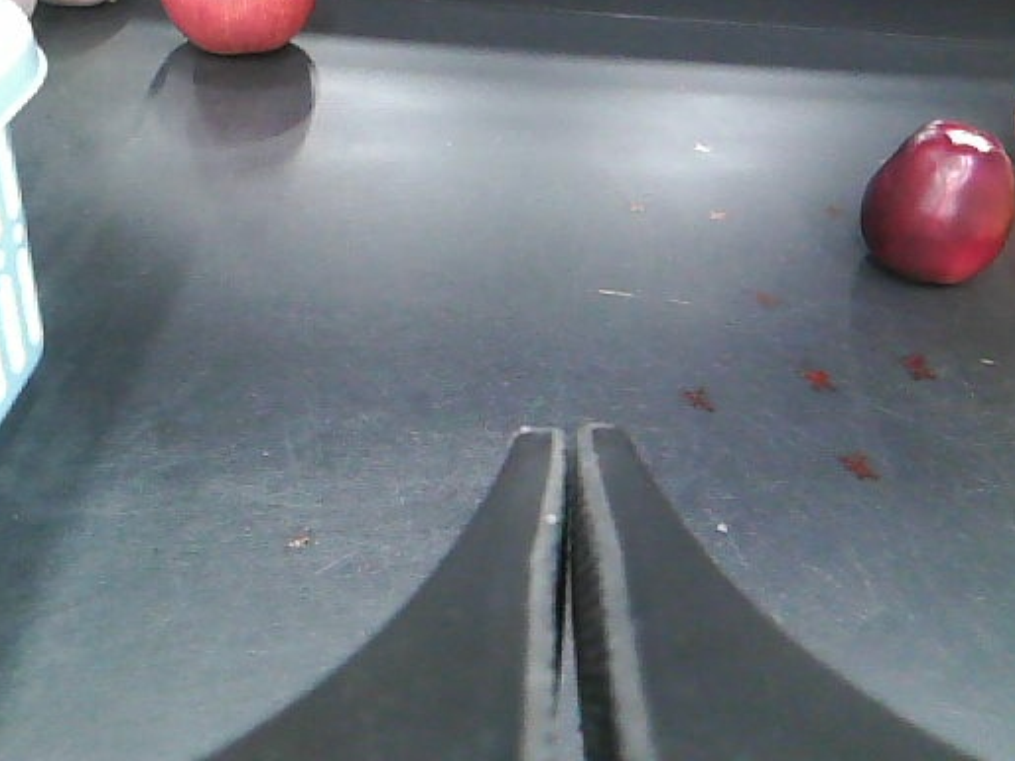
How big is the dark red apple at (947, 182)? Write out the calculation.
True size ≈ 8.7 cm
Edges: (911, 279), (969, 126)
Size in pixels = √((969 − 911)² + (279 − 126)²) = 164 px
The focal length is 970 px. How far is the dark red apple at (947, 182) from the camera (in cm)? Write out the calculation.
Distance = focal length × true size ÷ size in pixels = 970 × 8.7 ÷ 164 = 51.5 cm
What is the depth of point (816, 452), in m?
0.44
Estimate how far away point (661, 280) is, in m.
0.53
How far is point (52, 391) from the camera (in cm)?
41.9
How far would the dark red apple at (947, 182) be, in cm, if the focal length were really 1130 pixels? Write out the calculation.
Distance = focal length × true size ÷ size in pixels = 1130 × 8.7 ÷ 164 = 59.9 cm
